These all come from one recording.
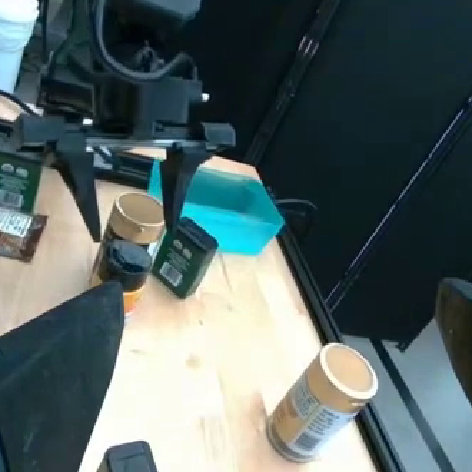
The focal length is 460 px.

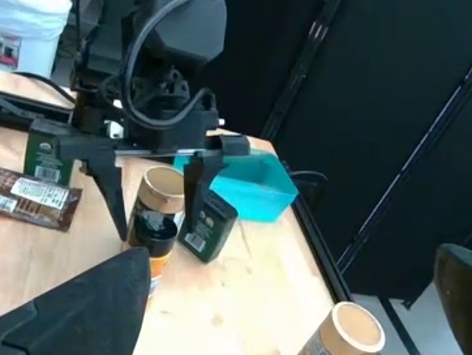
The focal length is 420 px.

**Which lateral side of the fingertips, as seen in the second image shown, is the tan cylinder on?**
Right

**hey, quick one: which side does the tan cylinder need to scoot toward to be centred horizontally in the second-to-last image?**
Left

